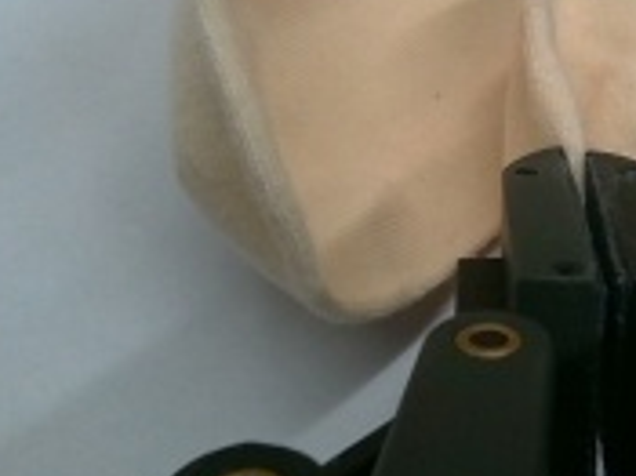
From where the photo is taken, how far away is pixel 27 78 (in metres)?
0.129

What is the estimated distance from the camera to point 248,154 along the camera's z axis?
106mm

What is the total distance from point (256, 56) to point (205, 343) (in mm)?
44

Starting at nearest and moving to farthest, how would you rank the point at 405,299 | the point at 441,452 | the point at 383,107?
the point at 441,452 < the point at 405,299 < the point at 383,107

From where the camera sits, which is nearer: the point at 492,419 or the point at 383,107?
the point at 492,419

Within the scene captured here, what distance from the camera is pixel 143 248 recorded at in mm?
119

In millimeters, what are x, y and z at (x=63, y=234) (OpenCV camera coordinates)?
(-34, -1, 119)

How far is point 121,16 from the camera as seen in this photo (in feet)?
0.446

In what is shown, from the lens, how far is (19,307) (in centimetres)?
11.4

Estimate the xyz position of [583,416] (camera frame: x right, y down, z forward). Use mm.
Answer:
(26, 18, 76)

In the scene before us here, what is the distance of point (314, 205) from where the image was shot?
11.5 centimetres

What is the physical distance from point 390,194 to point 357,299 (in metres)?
0.023

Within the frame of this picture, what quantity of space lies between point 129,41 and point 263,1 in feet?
0.073

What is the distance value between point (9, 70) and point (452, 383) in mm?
92

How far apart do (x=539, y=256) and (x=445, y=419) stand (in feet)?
0.086

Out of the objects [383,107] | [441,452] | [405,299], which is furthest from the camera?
[383,107]

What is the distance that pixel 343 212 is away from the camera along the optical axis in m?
0.115

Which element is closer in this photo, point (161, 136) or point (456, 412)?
point (456, 412)

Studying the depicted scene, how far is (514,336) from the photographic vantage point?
0.072m

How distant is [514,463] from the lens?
56mm

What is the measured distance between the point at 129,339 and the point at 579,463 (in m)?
0.063

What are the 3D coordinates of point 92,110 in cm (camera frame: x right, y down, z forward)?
(-3.3, -1.9, 12.8)

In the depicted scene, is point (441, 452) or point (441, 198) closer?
point (441, 452)
